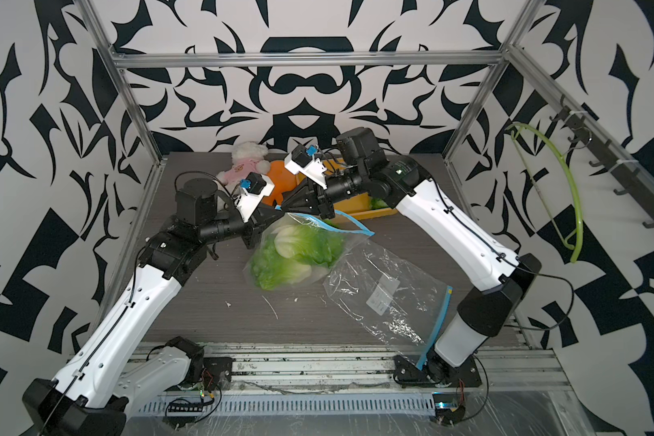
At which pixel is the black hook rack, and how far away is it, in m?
(633, 180), 0.561 m
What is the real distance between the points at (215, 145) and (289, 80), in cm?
41.1
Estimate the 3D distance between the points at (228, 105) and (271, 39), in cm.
28.8
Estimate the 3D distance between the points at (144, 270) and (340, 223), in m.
0.43
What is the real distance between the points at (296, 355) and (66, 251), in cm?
63.5
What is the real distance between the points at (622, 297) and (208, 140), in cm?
123.3
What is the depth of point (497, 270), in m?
0.44
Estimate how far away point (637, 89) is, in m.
0.60
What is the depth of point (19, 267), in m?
0.63
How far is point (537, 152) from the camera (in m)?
0.84
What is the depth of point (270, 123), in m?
1.15
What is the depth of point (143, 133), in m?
1.15
